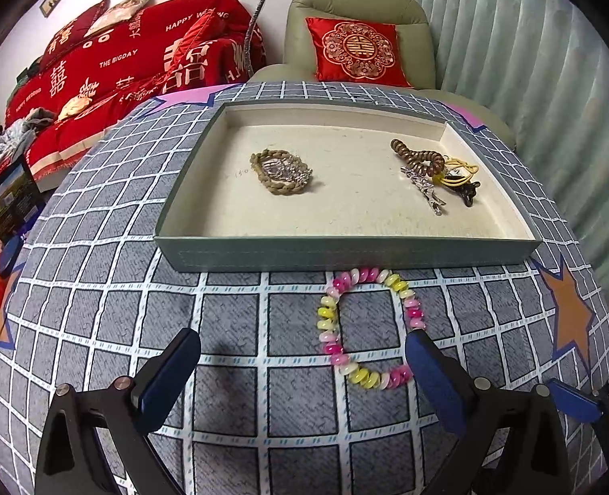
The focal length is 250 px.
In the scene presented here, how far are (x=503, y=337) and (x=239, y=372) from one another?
6.90 inches

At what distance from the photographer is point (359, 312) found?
0.136 meters

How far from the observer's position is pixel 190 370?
92mm

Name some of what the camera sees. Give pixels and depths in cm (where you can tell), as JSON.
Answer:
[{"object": "silver clip", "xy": [424, 187], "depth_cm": 19.7}, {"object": "red cushion", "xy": [358, 51], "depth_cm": 76.1}, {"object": "brown coil tie", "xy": [418, 157]}, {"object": "red-covered sofa", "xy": [111, 69]}, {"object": "brown bead bracelet", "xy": [282, 171]}, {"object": "grey-green tray", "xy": [340, 256], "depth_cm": 13.7}]

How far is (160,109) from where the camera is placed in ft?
1.120

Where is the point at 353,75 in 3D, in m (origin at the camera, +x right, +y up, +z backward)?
(0.193, 0.688, -0.802)

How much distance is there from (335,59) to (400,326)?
3.376 feet

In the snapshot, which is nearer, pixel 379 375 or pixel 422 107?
pixel 379 375

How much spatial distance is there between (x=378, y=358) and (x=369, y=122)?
26.7 cm

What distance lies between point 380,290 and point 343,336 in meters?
0.039

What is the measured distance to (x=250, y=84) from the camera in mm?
410

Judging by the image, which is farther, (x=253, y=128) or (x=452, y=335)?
(x=253, y=128)

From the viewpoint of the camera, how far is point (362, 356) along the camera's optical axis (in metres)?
0.120

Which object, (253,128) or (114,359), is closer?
(114,359)

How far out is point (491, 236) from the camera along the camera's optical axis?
7.18 inches

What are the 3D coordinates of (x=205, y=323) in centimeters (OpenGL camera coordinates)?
(-5.6, -4.2, -12.7)

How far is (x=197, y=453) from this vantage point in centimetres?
8.3

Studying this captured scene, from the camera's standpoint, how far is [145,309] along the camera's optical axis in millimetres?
128
